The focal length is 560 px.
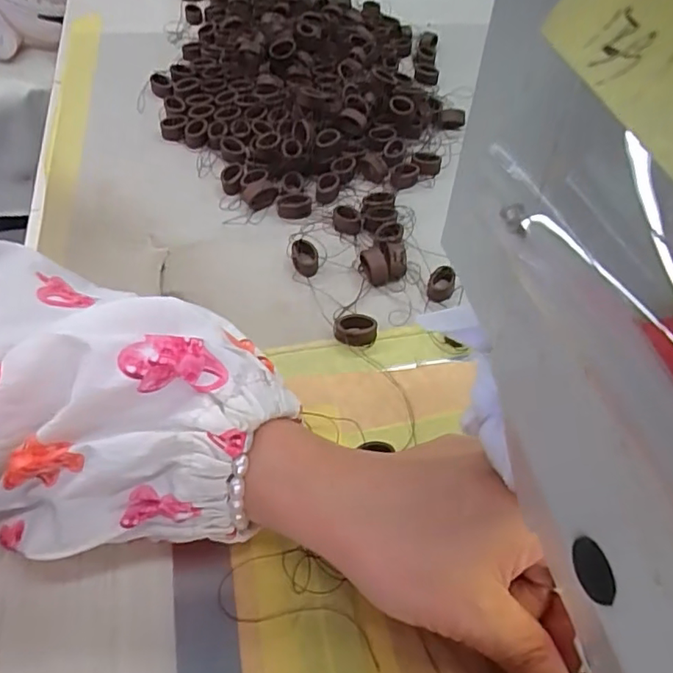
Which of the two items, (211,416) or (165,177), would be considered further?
(165,177)

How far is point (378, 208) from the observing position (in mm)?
350

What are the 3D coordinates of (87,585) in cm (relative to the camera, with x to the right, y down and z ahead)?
(-9.6, 9.7, 22.4)

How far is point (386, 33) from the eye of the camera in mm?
506

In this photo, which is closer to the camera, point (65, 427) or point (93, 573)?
point (65, 427)

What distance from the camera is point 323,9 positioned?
20.56 inches

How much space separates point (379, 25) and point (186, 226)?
0.300 metres

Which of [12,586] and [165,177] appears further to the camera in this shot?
[165,177]

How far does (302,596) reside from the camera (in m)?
0.215

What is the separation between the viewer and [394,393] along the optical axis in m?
0.275

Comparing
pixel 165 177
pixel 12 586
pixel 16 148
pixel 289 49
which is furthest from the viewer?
pixel 16 148

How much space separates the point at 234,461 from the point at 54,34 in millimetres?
639

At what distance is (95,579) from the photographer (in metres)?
0.225

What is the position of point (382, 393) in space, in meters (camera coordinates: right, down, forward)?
(0.023, 0.028, 0.275)

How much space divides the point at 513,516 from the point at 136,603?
14.7cm

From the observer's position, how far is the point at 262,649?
207 millimetres

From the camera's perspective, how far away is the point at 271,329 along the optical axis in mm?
297

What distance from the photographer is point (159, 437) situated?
18.3cm

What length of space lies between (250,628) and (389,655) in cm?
5.2

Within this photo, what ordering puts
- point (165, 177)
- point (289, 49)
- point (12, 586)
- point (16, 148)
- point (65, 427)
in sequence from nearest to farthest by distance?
1. point (65, 427)
2. point (12, 586)
3. point (165, 177)
4. point (289, 49)
5. point (16, 148)

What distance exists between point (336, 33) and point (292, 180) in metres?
0.198

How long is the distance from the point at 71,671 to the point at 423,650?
0.416 feet

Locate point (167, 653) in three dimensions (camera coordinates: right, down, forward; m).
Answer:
(-0.062, 0.116, 0.210)
